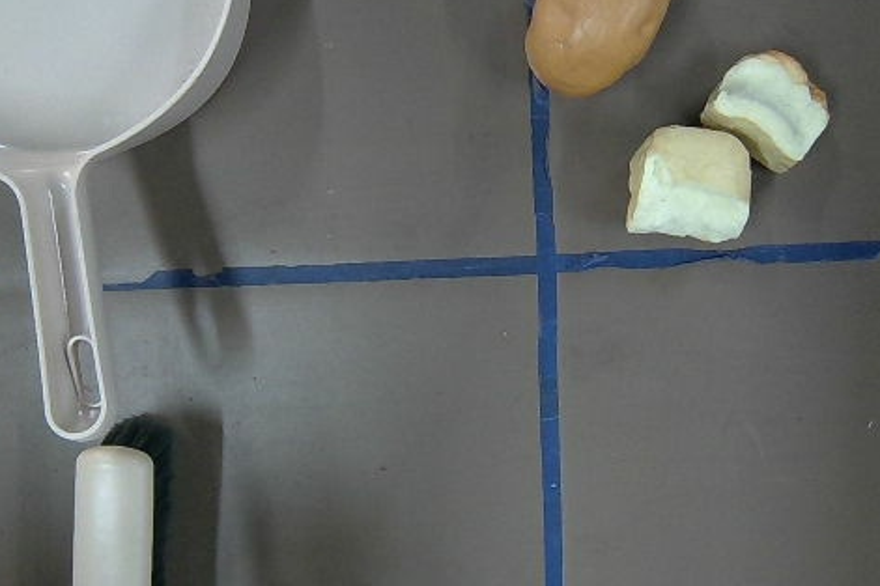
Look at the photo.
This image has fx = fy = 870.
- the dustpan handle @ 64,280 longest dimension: 12.8 cm
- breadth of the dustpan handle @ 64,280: 2.9 cm
